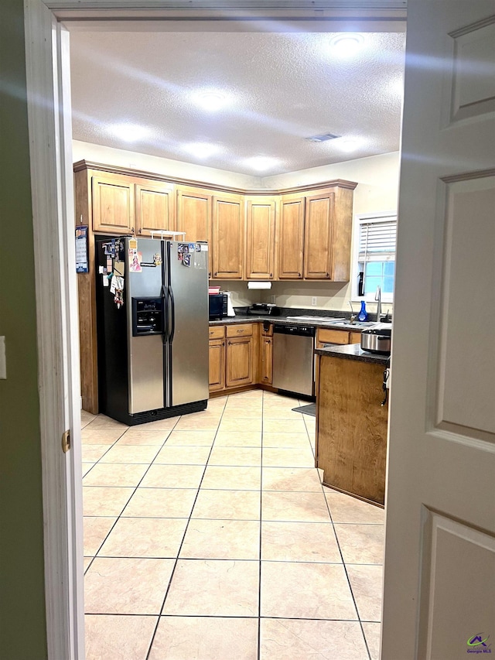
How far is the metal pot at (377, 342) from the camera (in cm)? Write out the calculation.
Edges: (360, 342), (391, 342)
Real size ≈ 19.2 cm
Size in the image = 391 - 360 = 31 px
Focal length ≈ 440 px
Distance from the camera = focal length * real size / size in the image = 440 * 19.2 / 31 = 272.5 cm
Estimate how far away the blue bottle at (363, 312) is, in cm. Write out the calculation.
Edges: (363, 300), (362, 321)
Real size ≈ 23.7 cm
Size in the image = sqrt((363 - 362)^2 + (321 - 300)^2) = 21 px
Distance from the camera = focal length * real size / size in the image = 440 * 23.7 / 21 = 496.6 cm
